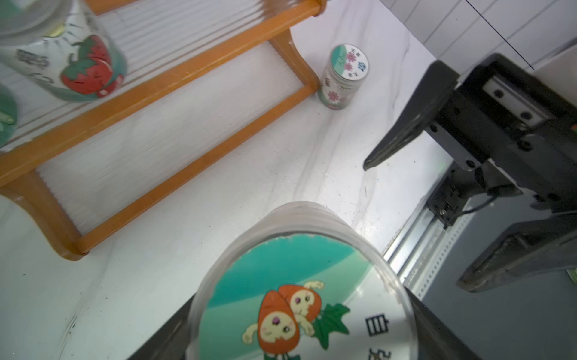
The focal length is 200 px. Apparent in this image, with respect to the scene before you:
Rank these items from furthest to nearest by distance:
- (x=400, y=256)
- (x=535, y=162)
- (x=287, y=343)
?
1. (x=400, y=256)
2. (x=535, y=162)
3. (x=287, y=343)

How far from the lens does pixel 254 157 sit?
0.39 metres

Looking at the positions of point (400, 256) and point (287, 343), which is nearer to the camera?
point (287, 343)

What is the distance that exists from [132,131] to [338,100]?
1.259ft

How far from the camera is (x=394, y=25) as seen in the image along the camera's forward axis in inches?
21.25

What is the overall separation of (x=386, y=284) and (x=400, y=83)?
1.816ft

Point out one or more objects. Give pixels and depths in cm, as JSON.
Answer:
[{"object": "teal cartoon lid", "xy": [290, 296], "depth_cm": 6.6}, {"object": "small flowered jar", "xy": [343, 81], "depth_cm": 36.5}]

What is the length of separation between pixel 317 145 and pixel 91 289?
0.43m

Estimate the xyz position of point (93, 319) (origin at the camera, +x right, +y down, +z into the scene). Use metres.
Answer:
(-0.296, 0.187, 0.291)

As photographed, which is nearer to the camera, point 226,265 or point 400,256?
point 226,265

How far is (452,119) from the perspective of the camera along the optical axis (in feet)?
0.54

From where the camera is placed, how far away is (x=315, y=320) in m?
0.07

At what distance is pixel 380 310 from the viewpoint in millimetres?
67

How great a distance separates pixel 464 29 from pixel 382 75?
0.25m

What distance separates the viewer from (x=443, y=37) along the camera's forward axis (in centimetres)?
55.9

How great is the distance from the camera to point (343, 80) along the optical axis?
14.37 inches

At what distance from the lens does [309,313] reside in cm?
6.5

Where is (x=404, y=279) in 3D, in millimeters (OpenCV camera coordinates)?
(207, 183, 399)
